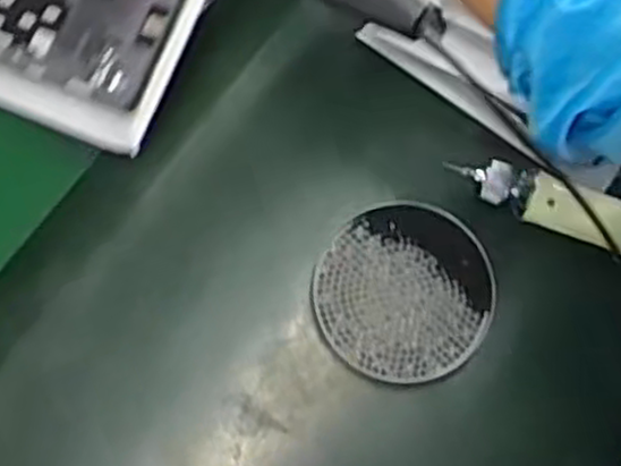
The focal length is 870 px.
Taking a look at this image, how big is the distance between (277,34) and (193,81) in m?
0.068

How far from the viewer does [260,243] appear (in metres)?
0.576

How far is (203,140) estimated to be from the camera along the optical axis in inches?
23.38

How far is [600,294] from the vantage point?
534mm

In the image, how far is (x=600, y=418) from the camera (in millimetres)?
531

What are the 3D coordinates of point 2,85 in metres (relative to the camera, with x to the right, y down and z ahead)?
(-0.191, -0.092, 0.546)

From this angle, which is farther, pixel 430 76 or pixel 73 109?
pixel 430 76

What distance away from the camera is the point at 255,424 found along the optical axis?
1.791 feet

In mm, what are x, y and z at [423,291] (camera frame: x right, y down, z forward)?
(72, 38, 561)

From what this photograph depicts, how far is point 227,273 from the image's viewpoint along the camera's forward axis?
0.573 m

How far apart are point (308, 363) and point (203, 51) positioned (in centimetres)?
23.2

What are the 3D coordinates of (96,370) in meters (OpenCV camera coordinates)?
(-0.136, 0.088, 0.563)

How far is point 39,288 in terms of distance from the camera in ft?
1.882

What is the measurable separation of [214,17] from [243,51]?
0.038m

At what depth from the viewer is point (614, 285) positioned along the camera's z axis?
52.9cm

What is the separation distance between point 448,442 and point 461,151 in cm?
18.7

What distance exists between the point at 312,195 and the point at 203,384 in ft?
0.468

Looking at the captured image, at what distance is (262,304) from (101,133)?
14.7cm

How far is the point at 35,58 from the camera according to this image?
544 mm

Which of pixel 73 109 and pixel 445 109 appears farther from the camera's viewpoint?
pixel 445 109

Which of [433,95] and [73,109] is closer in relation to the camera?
[73,109]
